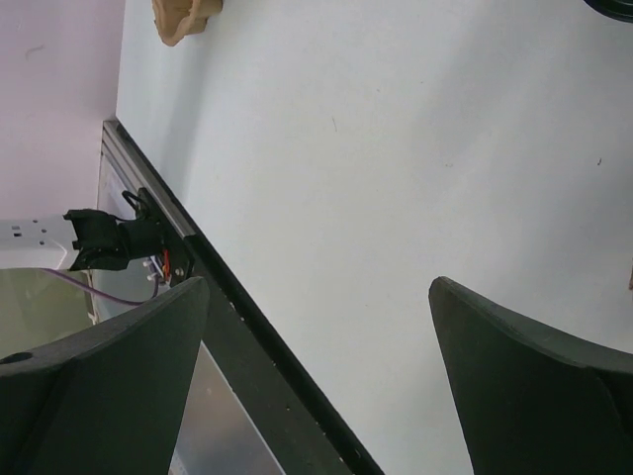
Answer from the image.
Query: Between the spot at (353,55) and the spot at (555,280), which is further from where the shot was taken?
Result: the spot at (353,55)
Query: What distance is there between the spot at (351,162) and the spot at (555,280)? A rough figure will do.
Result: 0.19 meters
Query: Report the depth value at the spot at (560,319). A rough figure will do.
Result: 0.25 meters
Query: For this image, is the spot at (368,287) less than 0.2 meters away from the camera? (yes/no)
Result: no
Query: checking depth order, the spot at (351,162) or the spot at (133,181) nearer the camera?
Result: the spot at (351,162)
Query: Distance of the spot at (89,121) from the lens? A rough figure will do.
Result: 0.76 meters
